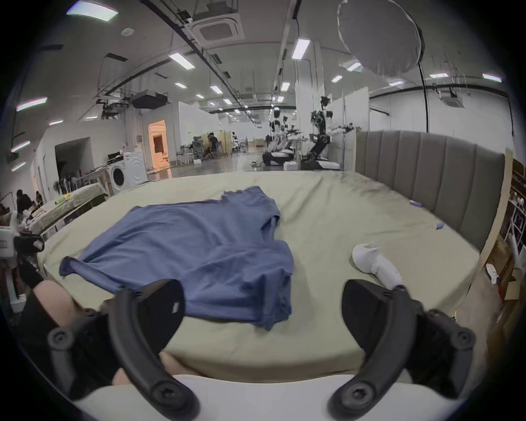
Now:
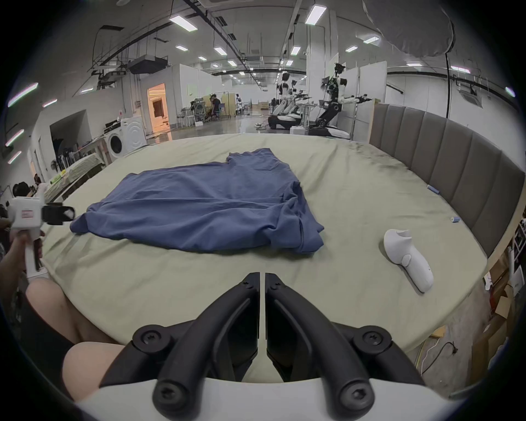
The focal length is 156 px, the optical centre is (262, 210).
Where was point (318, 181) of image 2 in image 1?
[299, 211]
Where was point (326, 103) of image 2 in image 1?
[315, 136]
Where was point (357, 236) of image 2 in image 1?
[329, 253]
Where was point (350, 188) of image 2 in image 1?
[328, 215]
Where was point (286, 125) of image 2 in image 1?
[280, 161]
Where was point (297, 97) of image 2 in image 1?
[289, 132]
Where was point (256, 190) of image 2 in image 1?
[244, 222]
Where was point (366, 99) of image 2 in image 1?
[351, 127]
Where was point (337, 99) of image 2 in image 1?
[325, 131]
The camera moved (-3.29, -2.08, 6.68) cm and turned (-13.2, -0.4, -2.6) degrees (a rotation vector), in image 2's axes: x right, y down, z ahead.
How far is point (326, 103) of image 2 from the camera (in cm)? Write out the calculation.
In image 1: (315, 136)
Lens distortion: too large to triangulate
Depth: about 205.3 cm
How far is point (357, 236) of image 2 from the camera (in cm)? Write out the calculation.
In image 1: (329, 253)
Lens distortion: too large to triangulate
Depth: about 25.0 cm
